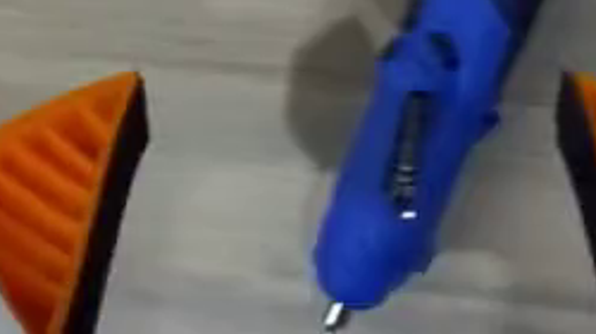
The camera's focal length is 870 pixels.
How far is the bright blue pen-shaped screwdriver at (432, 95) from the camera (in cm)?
36.7
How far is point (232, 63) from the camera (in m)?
0.40
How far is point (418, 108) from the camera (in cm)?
34.6
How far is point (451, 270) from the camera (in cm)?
39.2
